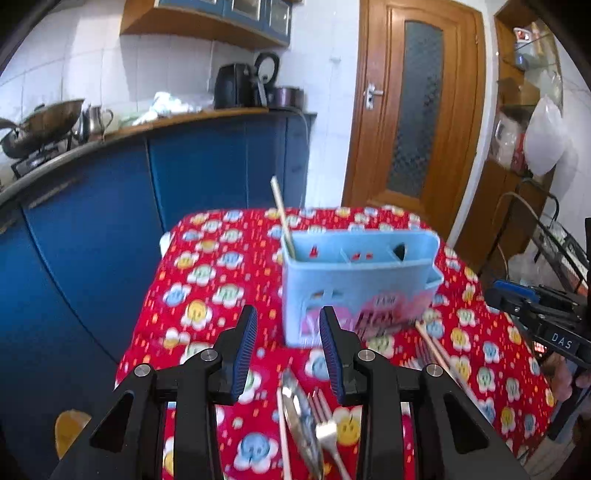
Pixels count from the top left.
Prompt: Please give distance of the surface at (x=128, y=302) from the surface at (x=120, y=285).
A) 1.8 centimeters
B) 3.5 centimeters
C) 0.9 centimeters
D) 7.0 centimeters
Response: D

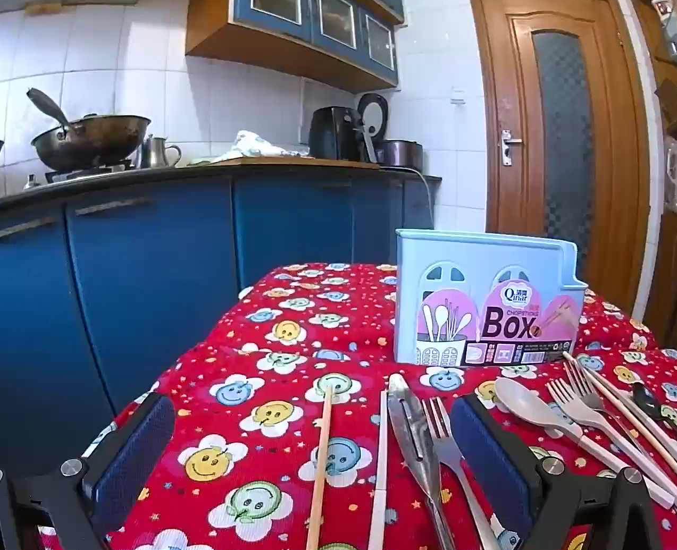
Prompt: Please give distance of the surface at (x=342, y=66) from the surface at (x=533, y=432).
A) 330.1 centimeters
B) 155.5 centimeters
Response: B

